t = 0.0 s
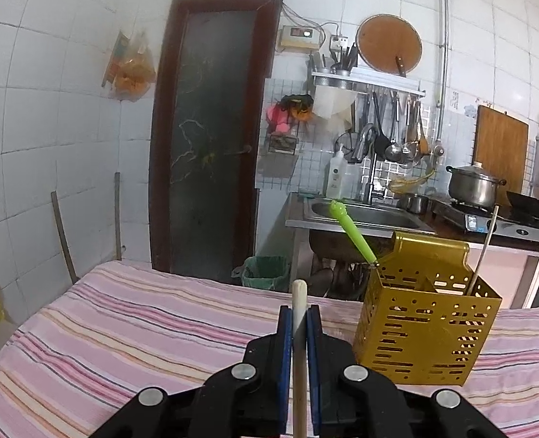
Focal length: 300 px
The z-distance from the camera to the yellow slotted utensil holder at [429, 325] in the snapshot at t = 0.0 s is 0.3 m.
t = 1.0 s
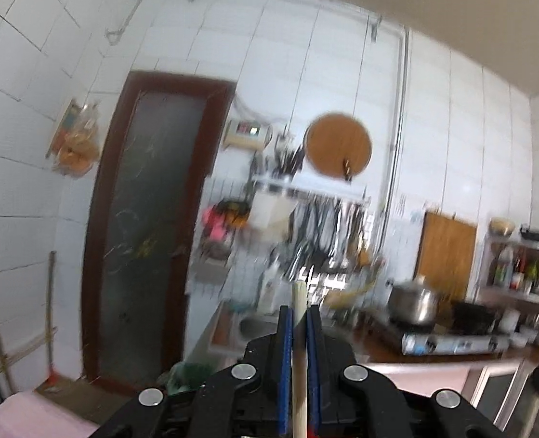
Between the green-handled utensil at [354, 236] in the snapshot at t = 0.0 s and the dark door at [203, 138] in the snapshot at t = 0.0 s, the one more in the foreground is the green-handled utensil.
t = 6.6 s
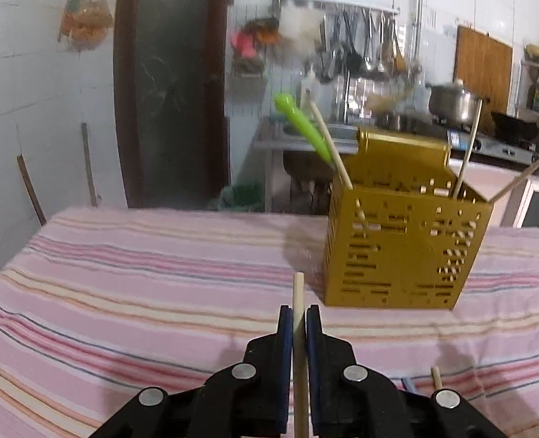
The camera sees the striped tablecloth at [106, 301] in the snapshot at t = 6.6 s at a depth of 0.3 m.
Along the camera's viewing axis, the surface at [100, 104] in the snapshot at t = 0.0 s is 1.4 m out.
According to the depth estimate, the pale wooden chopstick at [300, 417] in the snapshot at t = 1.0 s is 0.1 m from the camera.
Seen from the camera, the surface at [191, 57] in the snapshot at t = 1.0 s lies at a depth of 1.5 m.
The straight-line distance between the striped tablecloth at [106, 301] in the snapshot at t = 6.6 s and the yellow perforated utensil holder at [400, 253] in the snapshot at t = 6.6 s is 0.3 m.
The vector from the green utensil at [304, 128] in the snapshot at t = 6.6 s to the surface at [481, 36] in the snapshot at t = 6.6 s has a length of 1.8 m.
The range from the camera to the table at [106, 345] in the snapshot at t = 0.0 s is 0.3 m.
